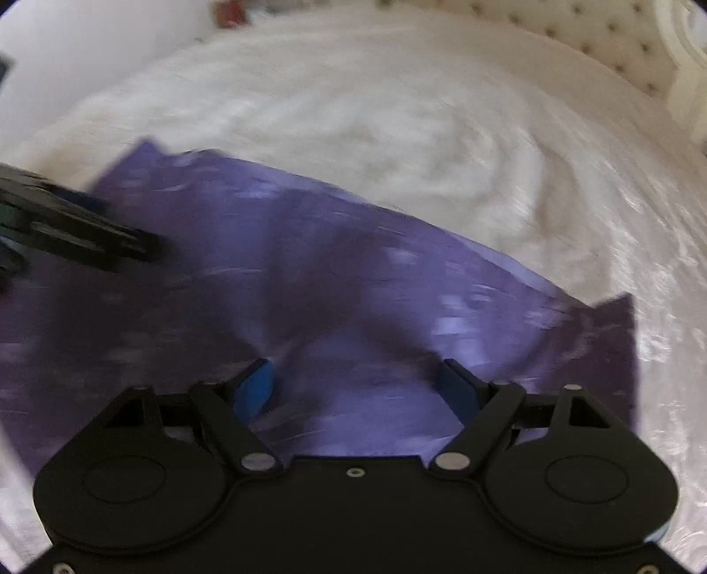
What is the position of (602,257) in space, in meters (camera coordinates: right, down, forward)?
(0.247, -0.043, 0.263)

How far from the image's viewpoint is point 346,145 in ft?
1.095

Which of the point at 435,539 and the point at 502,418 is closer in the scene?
the point at 435,539

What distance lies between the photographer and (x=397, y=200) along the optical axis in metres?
0.285

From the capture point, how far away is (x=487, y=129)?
39.2 cm

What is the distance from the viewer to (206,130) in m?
0.343

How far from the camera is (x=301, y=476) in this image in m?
0.055

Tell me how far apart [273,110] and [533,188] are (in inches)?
13.54

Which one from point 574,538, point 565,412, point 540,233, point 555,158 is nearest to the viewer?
point 574,538

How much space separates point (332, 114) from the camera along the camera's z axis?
37.5cm

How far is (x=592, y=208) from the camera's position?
30.8cm

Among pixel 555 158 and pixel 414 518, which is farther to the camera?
pixel 555 158

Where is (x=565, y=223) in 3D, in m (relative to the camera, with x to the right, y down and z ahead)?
(0.219, -0.081, 0.290)

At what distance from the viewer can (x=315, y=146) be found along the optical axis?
0.330 metres

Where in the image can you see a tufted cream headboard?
(596, 39)

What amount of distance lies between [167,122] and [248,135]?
15.4 cm

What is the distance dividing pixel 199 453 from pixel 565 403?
0.094 metres

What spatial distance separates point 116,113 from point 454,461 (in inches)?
26.07
